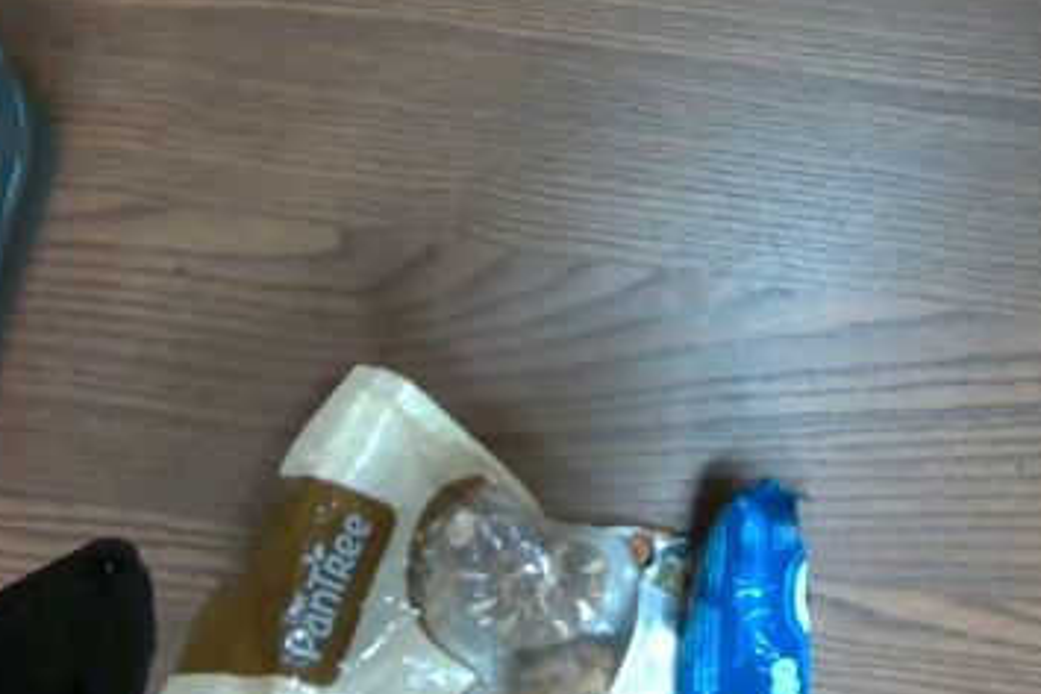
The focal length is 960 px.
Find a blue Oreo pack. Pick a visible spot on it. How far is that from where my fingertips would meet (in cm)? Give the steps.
Where the fingertips would meet: pixel (634, 596), depth: about 9.5 cm
Blue Oreo pack: pixel (745, 627), depth: about 34.9 cm
Forward = object depth - fingertip depth = 34.9 - 9.5 = 25.4 cm
Right of the fingertips: about 3.8 cm
Down from the fingertips: about 10.2 cm
Distance = sqrt(forward^2 + right^2 + down^2) = sqrt(25.4^2 + 3.8^2 + 10.2^2) = 27.6 cm
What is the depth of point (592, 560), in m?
0.37
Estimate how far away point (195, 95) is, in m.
0.39
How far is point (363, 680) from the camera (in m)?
0.34
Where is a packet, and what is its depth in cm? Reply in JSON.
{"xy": [433, 648], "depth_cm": 34.9}
